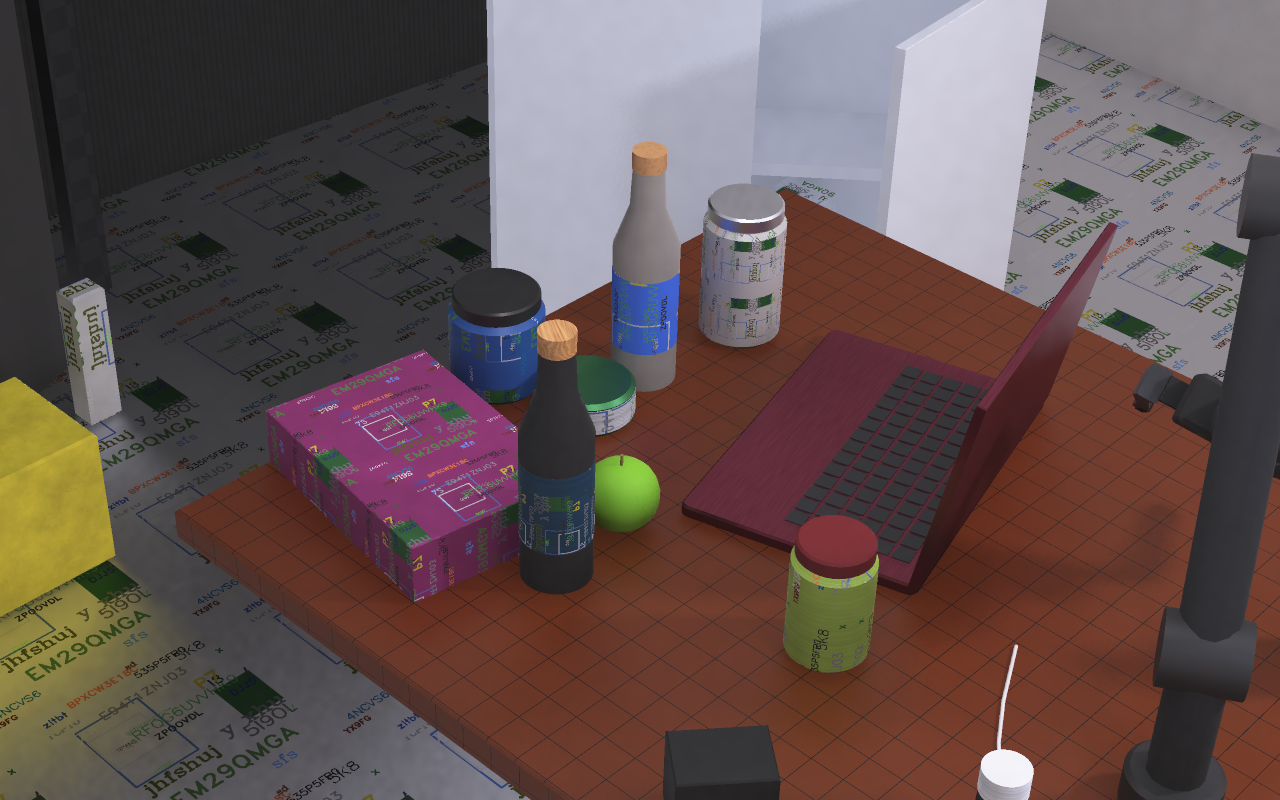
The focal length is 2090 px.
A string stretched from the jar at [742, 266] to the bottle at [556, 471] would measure 1.3 ft.
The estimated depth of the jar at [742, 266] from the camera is 6.2 ft.
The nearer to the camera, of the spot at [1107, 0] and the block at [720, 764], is the block at [720, 764].
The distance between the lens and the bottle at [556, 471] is 5.2 ft.
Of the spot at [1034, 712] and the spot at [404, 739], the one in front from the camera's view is the spot at [1034, 712].
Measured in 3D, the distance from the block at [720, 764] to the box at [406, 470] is 1.4 ft.
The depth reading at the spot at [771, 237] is 6.2 ft.
